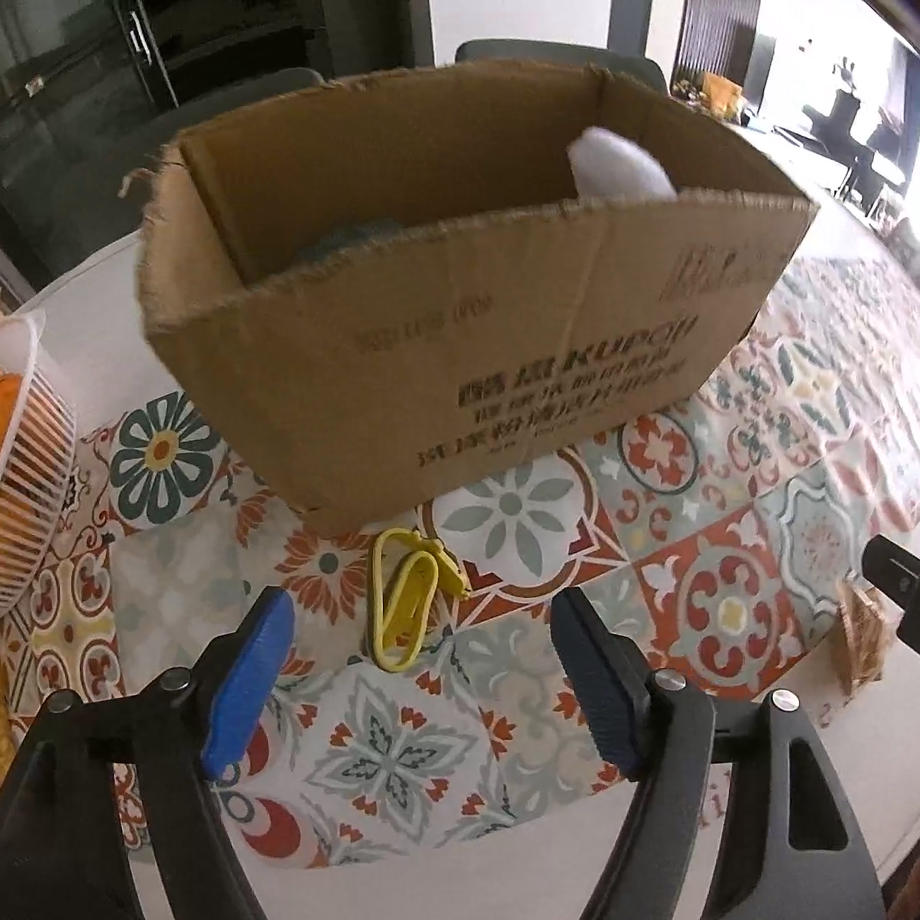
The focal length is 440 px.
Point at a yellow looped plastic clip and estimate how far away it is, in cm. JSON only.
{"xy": [397, 611], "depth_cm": 17.3}
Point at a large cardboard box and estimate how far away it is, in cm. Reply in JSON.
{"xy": [526, 318], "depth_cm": 11.0}
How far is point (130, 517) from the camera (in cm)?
21.9
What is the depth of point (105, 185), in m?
0.31
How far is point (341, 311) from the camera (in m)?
0.09
